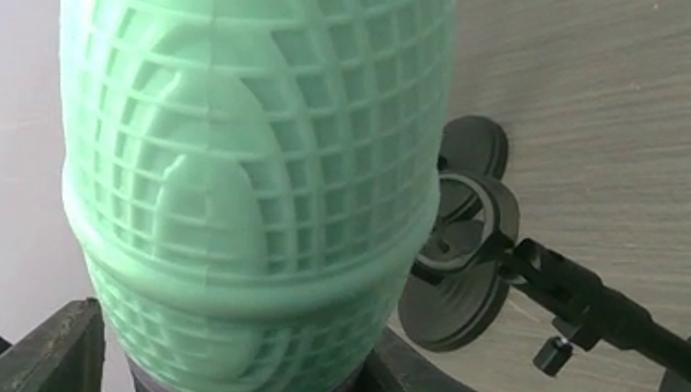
Question: Could you estimate how far the point at 488,345 is from the camera in centimetres? Digits only.
Answer: 60.5

Question: For this image, is the camera closer to the point at 259,54 or not, when compared with the point at 684,290? Reply YES or NO.
Answer: YES

Question: Now find how far the point at 684,290 is from the point at 356,90. I need it in centimetres. Digits only.
Answer: 46.8

Question: Depth-wise, which is further back, the point at 466,22 or the point at 202,48?
Answer: point at 466,22

